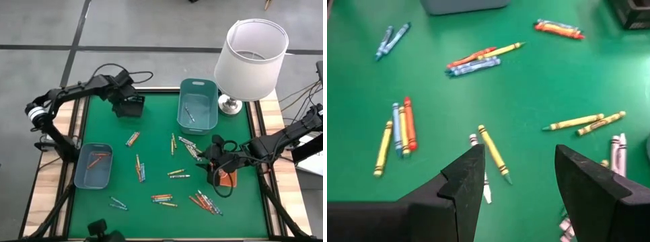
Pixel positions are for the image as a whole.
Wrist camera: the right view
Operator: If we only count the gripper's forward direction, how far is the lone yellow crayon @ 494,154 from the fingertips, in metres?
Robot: 0.155m.
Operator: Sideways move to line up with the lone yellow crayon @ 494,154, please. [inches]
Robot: 1.0in left.
